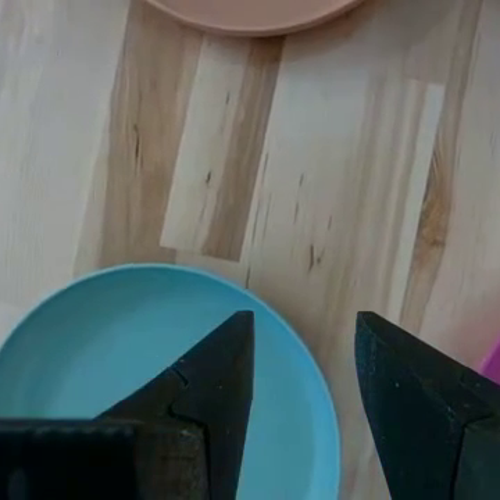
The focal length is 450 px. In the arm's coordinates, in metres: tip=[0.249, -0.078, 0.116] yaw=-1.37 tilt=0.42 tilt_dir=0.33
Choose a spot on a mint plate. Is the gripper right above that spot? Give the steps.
Mint plate: pixel (100, 361)
Spot straight below the gripper: (304, 305)
Offset right in the picture ≈ -0.109 m
Offset up in the picture ≈ -0.030 m
Picture right, in the arm's axes = (cos(yaw), sin(yaw)) = (cos(-1.37), sin(-1.37)) = (0.199, -0.980)
Picture up, in the arm's axes = (-sin(yaw), cos(yaw)) = (0.980, 0.199)
Move = offset right · picture right + offset up · picture up = -0.109 · (0.199, -0.980) + (-0.030) · (0.980, 0.199) = (-0.051, 0.101) m
New position = tip + move = (0.249, -0.078) + (-0.051, 0.101) = (0.198, 0.023) m
Distance to move = √((-0.051)² + 0.101²) = 0.113 m
Lined up (within 0.02 m)? 0.113 ≥ 0.02, so no
